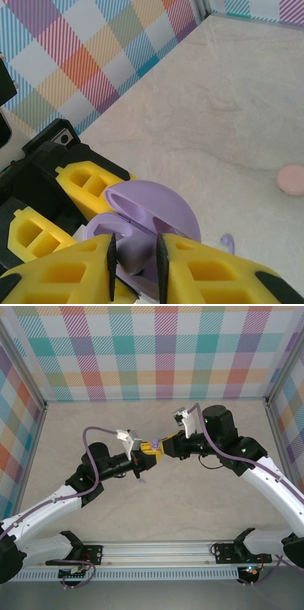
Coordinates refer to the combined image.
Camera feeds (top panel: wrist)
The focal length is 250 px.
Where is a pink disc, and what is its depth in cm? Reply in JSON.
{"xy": [295, 180], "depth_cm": 37.9}
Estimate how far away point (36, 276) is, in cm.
6.2
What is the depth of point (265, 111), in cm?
48.5
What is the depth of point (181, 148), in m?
0.531
